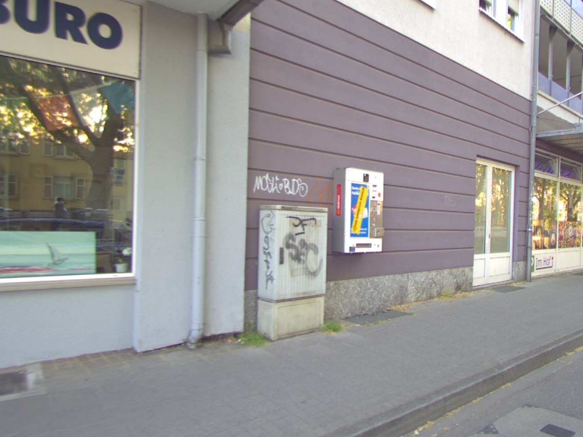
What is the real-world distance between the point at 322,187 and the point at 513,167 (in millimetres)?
5855

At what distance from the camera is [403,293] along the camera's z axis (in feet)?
21.8

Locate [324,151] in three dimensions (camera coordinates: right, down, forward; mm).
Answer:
(421, -810, 5617)

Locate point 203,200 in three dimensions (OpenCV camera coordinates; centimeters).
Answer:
(-84, -17, 441)

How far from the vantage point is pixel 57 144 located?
930 cm

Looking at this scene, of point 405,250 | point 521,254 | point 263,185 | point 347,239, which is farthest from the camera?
point 521,254

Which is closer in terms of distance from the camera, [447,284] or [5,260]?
[5,260]

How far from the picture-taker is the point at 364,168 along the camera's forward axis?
18.6 feet

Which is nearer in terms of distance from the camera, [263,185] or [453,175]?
[263,185]

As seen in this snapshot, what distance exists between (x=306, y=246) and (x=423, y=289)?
2.92 meters

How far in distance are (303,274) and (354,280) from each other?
4.22ft

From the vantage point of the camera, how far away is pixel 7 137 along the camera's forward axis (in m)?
8.52

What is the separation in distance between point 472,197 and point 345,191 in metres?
3.57

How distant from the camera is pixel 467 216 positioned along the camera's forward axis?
7870mm

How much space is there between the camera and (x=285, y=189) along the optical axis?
520 cm

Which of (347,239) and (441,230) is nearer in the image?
(347,239)

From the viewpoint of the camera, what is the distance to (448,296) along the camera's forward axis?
727 centimetres

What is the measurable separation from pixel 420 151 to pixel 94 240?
15.5 ft

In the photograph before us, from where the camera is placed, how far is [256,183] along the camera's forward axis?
493 cm

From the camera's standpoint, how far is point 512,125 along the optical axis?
29.5 ft

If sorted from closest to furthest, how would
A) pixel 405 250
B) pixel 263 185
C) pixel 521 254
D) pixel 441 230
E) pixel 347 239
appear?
1. pixel 263 185
2. pixel 347 239
3. pixel 405 250
4. pixel 441 230
5. pixel 521 254

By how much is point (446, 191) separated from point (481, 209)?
1.56 meters

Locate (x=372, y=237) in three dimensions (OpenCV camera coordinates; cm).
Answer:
(106, 23, 577)
